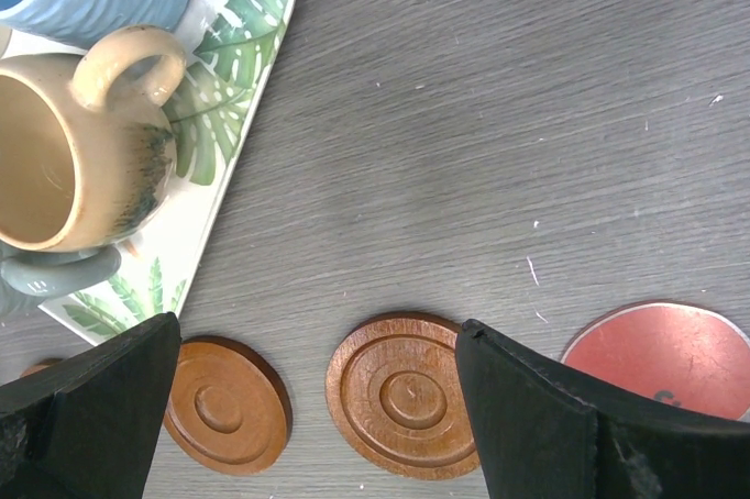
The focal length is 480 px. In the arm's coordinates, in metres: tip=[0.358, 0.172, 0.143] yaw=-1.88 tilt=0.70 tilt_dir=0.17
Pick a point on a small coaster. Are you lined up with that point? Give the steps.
Small coaster: at (664, 348)
Spot straight below the gripper: (402, 243)
Error right in the image ≈ 0.134 m
Error up in the image ≈ -0.044 m
Image right, in the arm's axes = (cos(yaw), sin(yaw)) = (cos(-1.88), sin(-1.88)) = (-0.304, -0.953)
Image up, in the arm's axes = (-sin(yaw), cos(yaw)) = (0.953, -0.304)
Move = error right × image right + error up × image up = 0.134 × (-0.304, -0.953) + (-0.044) × (0.953, -0.304) = (-0.083, -0.114) m
Target = tip + move = (0.358, 0.172) + (-0.083, -0.114) = (0.275, 0.058) m
Length of the move = √((-0.083)² + (-0.114)²) = 0.141 m
Lined up (within 0.02 m)? 0.141 ≥ 0.02, so no
